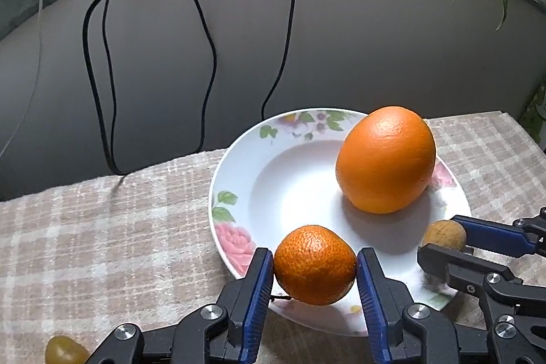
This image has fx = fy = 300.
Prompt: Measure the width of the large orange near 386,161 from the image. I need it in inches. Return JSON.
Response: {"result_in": 2.9}

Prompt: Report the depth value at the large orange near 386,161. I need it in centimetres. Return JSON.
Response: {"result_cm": 17.3}

